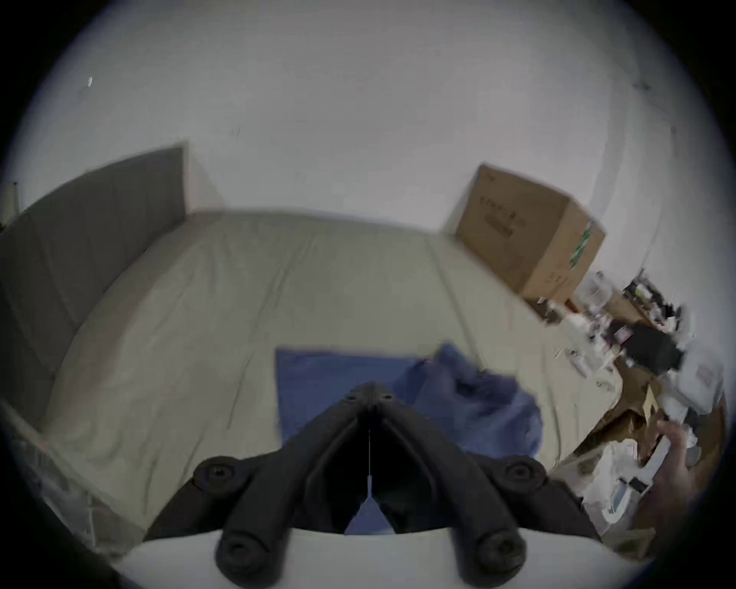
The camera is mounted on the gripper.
Input: What's the z-distance of pixel (278, 185) from the camera?
Output: 35.8in
Input: Length of the straight line joining pixel (510, 355) and pixel (411, 157)?
Output: 38.3in
Input: Please report the distance between the lens and pixel (510, 355).
Output: 17.9in
Input: What's farther from the viewpoint: pixel (247, 156) or pixel (320, 251)?
Output: Pixel (247, 156)
Input: Please compare pixel (296, 309) and pixel (411, 157) and say which is nearer to the camera.
Output: Pixel (296, 309)
Input: is pixel (330, 205) further away than 20in from cam
Output: Yes
